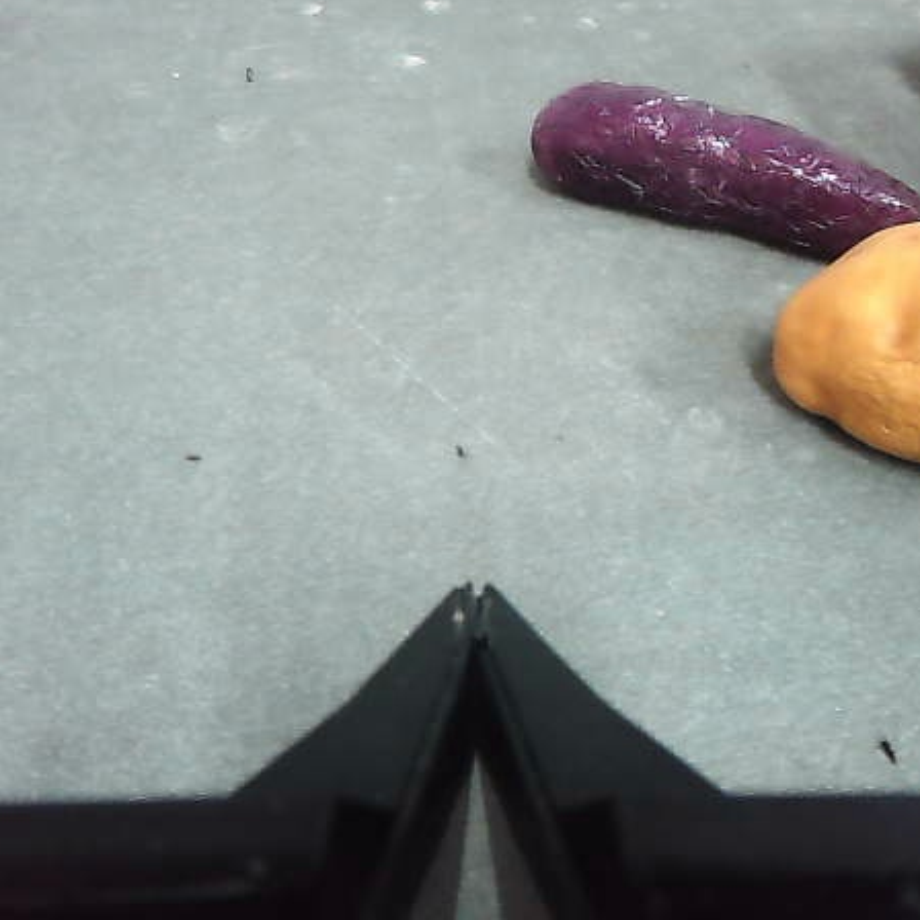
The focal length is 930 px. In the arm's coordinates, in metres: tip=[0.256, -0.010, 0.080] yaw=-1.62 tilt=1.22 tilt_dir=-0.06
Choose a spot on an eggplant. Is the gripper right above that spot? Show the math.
Eggplant: pixel (643, 148)
Spot straight below the gripper: (467, 850)
Offset right in the picture ≈ 0.061 m
Offset up in the picture ≈ 0.229 m
Picture right, in the arm's axes = (cos(yaw), sin(yaw)) = (cos(-1.62), sin(-1.62)) = (-0.049, -0.999)
Picture up, in the arm's axes = (-sin(yaw), cos(yaw)) = (0.999, -0.049)
Move = offset right * picture right + offset up * picture up = 0.061 * (-0.049, -0.999) + 0.229 * (0.999, -0.049) = (0.226, -0.072) m
New position = tip + move = (0.256, -0.010) + (0.226, -0.072) = (0.482, -0.082) m
Distance to move = sqrt(0.226^2 + (-0.072)^2) = 0.237 m
Lined up (within 0.02 m)? 0.237 >= 0.02, so no
